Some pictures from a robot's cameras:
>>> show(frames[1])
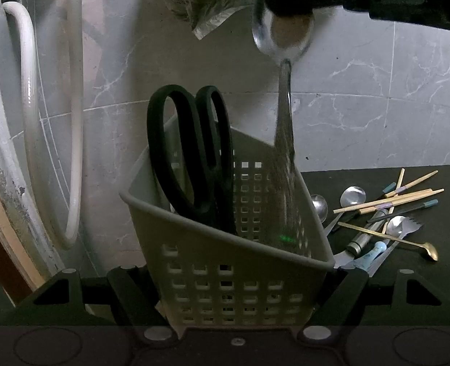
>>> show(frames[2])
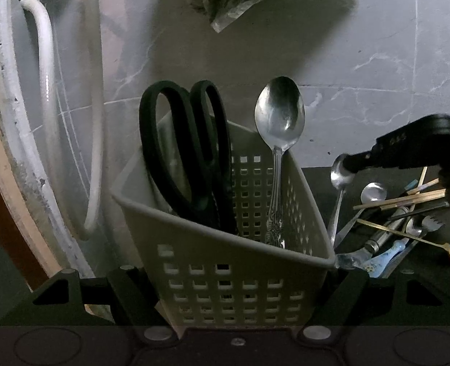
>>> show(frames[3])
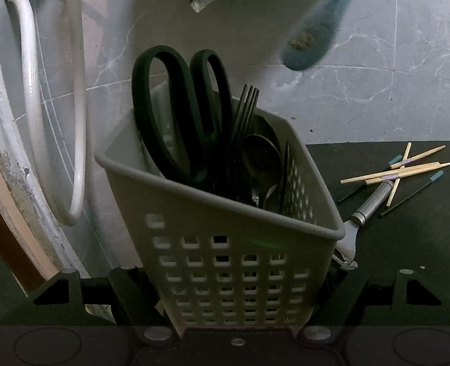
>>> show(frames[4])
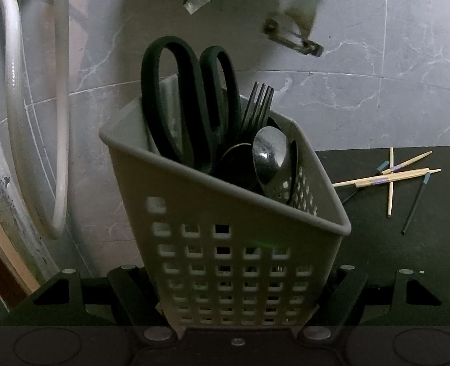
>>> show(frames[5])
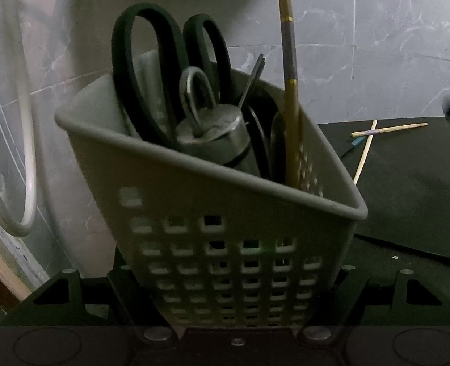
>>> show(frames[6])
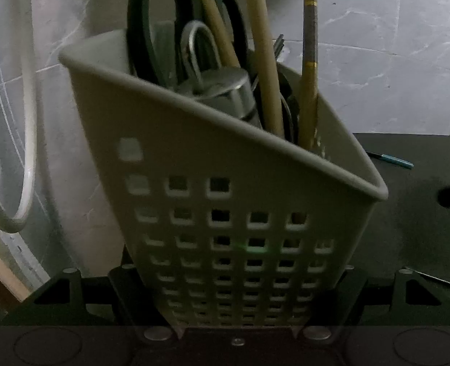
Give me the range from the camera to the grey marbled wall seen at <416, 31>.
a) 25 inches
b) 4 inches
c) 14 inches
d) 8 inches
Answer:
c) 14 inches
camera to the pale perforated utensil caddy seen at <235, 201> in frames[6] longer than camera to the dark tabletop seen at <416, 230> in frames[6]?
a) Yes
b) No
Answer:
b) No
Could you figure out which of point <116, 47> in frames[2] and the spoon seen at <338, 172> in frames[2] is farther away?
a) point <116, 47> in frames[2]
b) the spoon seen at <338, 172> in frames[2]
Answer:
a) point <116, 47> in frames[2]
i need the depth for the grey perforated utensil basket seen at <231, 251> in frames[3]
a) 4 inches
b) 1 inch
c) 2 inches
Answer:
a) 4 inches
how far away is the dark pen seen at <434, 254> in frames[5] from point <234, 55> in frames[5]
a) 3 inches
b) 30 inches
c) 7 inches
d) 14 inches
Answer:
d) 14 inches
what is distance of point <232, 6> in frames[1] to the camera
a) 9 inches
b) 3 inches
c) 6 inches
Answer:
a) 9 inches
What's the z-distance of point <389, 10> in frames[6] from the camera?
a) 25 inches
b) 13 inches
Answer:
b) 13 inches
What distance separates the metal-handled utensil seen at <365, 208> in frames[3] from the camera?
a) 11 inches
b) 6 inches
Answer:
a) 11 inches
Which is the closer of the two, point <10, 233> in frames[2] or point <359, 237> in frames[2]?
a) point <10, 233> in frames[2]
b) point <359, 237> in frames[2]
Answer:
b) point <359, 237> in frames[2]
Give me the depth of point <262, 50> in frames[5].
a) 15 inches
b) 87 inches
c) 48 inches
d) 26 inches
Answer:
a) 15 inches
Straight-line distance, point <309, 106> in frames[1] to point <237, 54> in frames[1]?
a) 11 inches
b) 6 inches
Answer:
b) 6 inches
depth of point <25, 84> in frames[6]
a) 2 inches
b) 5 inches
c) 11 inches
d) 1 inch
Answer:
c) 11 inches
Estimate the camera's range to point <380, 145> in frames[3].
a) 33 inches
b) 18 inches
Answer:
b) 18 inches
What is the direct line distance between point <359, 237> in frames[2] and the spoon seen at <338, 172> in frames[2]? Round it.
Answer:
3 inches
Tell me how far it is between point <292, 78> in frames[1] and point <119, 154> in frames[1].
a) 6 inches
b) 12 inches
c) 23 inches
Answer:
b) 12 inches
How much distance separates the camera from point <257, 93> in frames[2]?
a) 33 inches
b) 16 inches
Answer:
b) 16 inches
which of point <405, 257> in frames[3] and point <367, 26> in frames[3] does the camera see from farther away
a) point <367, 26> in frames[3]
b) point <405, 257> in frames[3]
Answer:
a) point <367, 26> in frames[3]
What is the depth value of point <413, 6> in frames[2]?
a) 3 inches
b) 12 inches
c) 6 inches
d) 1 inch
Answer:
b) 12 inches
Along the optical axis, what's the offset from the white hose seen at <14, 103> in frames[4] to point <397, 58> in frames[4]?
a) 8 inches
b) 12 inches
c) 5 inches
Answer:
a) 8 inches
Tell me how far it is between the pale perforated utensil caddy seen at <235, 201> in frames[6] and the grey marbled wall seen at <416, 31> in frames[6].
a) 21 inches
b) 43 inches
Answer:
a) 21 inches
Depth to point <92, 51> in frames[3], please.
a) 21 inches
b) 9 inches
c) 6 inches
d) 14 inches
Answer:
d) 14 inches
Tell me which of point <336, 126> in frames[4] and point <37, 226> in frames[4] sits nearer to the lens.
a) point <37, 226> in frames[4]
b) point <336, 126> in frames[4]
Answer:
a) point <37, 226> in frames[4]
